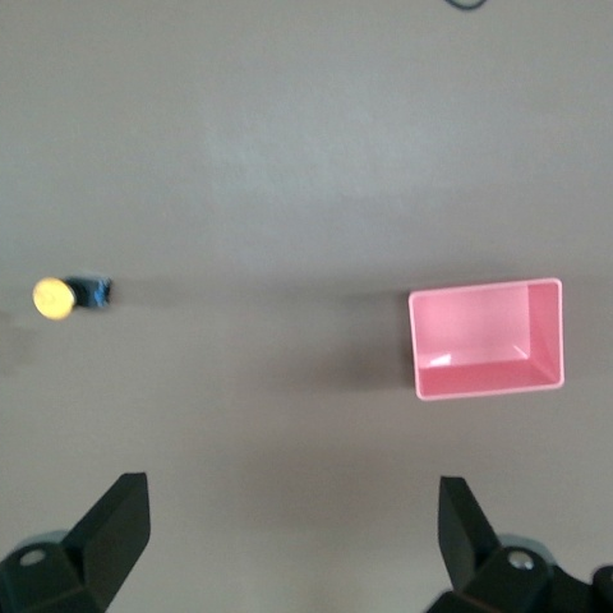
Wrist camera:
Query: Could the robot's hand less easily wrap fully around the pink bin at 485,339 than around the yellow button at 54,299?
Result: yes
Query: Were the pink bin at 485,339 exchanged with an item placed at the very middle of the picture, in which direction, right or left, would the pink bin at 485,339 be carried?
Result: left
